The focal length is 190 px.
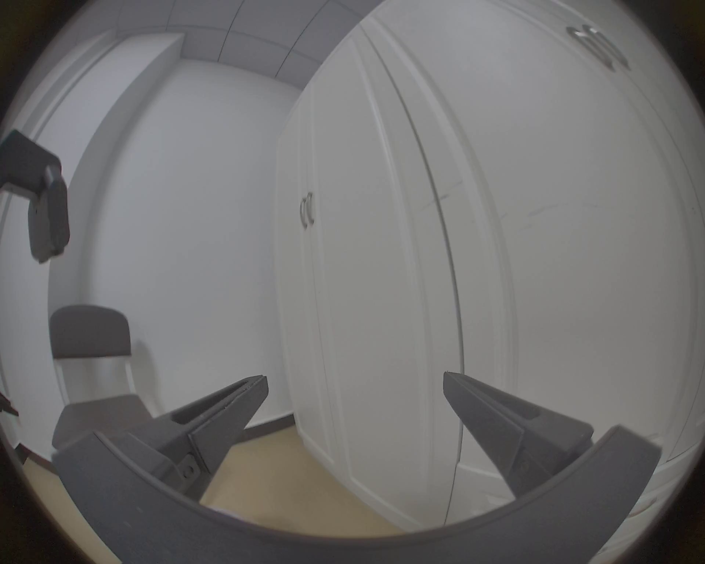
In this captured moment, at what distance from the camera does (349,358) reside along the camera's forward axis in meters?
0.441

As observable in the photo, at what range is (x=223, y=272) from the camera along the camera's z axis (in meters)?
0.884

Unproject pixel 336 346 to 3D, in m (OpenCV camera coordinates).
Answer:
(-0.041, 0.162, 0.478)

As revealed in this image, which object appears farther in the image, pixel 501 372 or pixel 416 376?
pixel 416 376

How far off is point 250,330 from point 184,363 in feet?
1.266

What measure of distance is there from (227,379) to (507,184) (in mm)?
1222

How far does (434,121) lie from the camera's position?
0.231 m

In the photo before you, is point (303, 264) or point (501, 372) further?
point (303, 264)

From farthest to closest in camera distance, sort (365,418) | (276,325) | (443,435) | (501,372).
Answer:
(276,325), (365,418), (443,435), (501,372)

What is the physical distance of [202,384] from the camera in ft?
2.398

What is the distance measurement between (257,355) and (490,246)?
3.612ft

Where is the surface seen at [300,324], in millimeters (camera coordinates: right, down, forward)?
(-186, 145, 654)

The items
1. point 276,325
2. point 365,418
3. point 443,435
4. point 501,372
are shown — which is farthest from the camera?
point 276,325

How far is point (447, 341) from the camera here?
0.253 m

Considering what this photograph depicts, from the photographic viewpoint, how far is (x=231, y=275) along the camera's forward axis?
0.912 metres

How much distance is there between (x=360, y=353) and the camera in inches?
16.11

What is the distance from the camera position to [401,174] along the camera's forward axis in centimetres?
29.6

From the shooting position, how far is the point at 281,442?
81.9 cm

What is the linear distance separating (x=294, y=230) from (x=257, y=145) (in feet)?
3.118

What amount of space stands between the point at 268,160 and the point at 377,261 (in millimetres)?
1257

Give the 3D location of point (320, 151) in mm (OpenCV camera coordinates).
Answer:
(-99, -413, 516)

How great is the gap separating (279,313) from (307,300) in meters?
0.322
